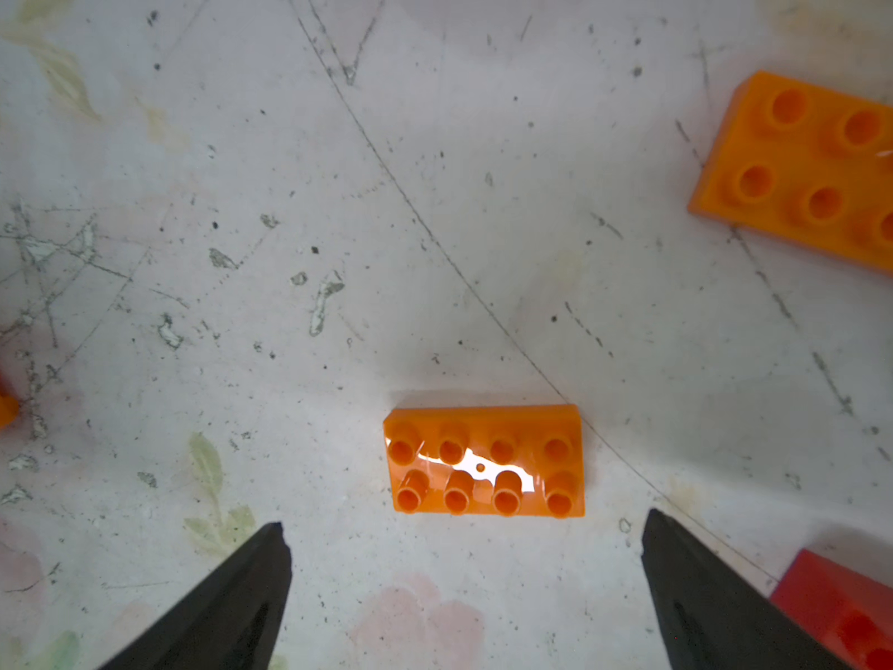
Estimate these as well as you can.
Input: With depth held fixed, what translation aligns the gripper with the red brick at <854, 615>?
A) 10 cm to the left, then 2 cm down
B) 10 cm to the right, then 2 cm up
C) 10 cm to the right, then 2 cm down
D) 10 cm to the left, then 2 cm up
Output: C
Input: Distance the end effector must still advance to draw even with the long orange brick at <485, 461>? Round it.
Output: 3 cm
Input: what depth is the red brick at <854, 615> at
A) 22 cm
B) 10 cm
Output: B
